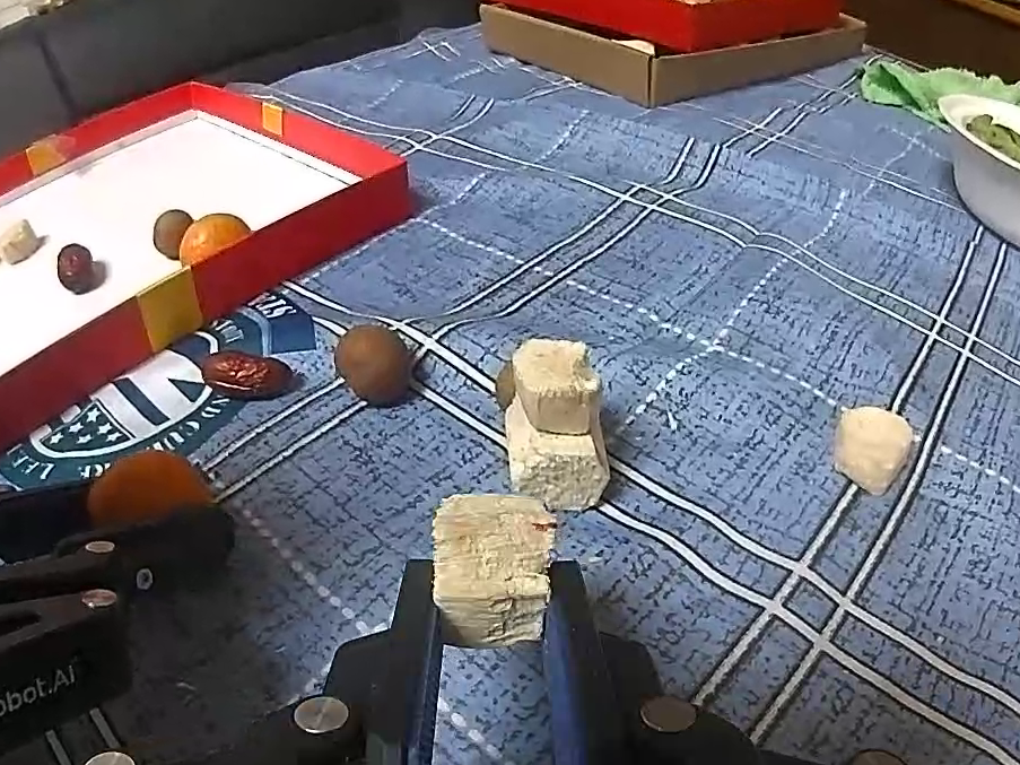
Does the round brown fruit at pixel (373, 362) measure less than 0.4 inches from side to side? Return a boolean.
false

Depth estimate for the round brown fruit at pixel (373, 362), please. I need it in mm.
214 millimeters

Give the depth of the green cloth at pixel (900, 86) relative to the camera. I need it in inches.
16.7 inches

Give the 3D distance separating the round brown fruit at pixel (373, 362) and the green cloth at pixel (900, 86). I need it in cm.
47.9 centimeters

